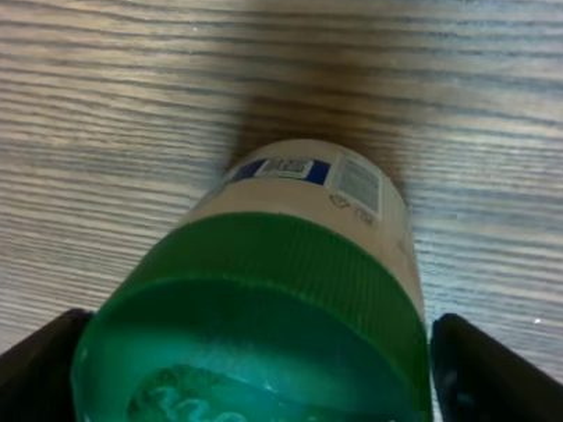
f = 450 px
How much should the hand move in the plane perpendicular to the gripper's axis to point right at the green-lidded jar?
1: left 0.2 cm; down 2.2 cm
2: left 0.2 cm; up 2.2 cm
2
